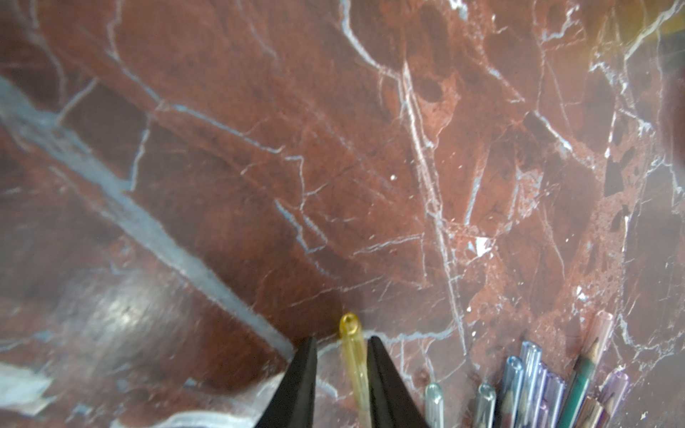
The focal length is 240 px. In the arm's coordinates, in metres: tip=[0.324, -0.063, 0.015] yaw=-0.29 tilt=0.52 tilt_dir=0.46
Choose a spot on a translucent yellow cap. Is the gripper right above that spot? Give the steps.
Translucent yellow cap: pixel (354, 356)
Where the gripper would land: (335, 340)
Offset right in the image ≈ 0.009 m
Offset up in the image ≈ -0.008 m
Image right, in the arm's axes = (cos(yaw), sin(yaw)) = (cos(-0.29), sin(-0.29)) = (0.958, -0.286)
Image up, in the arm's axes = (-sin(yaw), cos(yaw)) = (0.286, 0.958)
Move = offset right × image right + offset up × image up = 0.009 × (0.958, -0.286) + (-0.008) × (0.286, 0.958) = (0.006, -0.010) m
Goal = tip + move = (0.324, -0.063) + (0.006, -0.010) = (0.330, -0.073) m
Distance to move = √(0.006² + (-0.010)²) = 0.012 m
Lined up (within 0.02 m)? 0.012 < 0.02, so yes
